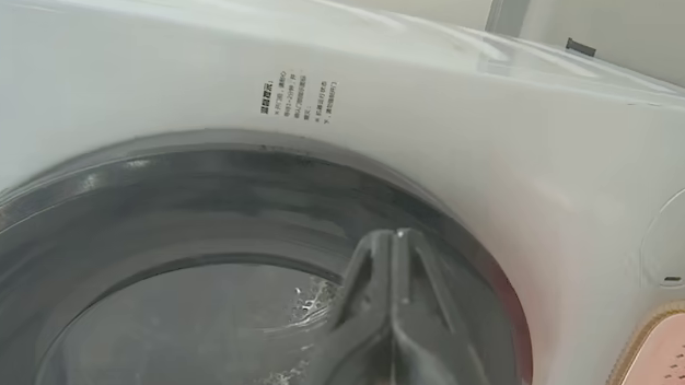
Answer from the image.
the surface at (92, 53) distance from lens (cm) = 35.3
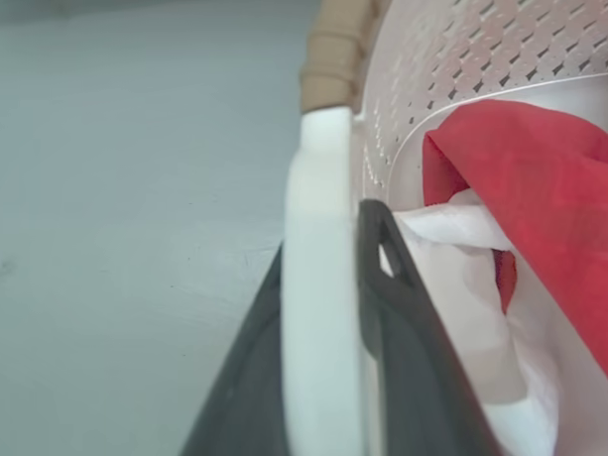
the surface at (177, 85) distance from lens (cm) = 25.5
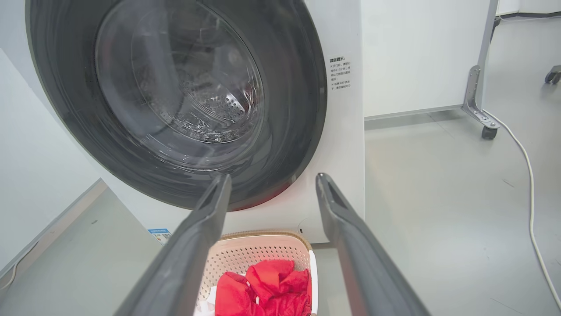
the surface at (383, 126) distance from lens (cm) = 107.0
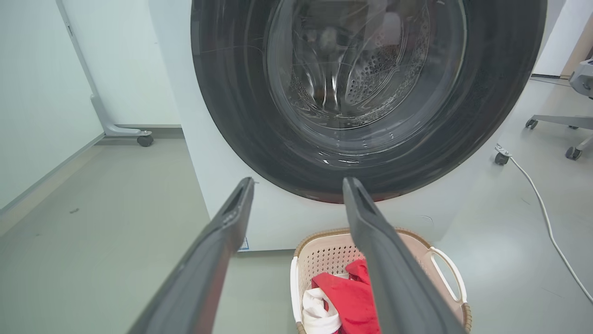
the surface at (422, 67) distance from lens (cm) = 37.3
